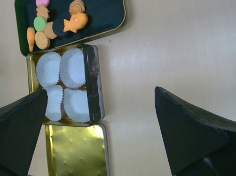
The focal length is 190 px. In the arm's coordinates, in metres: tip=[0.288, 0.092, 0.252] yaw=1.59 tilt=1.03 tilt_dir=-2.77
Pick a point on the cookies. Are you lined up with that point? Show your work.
Cookies: at (75, 22)
Where the gripper would land, going straight down: (164, 84)
Gap right in the picture ≈ -0.180 m
Gap up in the picture ≈ 0.136 m
Picture right, in the arm's axes = (cos(yaw), sin(yaw)) = (cos(1.59), sin(1.59)) = (-0.019, 1.000)
Picture up, in the arm's axes = (-sin(yaw), cos(yaw)) = (-1.000, -0.019)
Move = gap right × picture right + gap up × picture up = -0.180 × (-0.019, 1.000) + 0.136 × (-1.000, -0.019) = (-0.133, -0.183) m
Goal = tip + move = (0.288, 0.092) + (-0.133, -0.183) = (0.155, -0.091) m
Length of the move = √((-0.133)² + (-0.183)²) = 0.226 m
Lined up (within 0.02 m)? 0.226 ≥ 0.02, so no
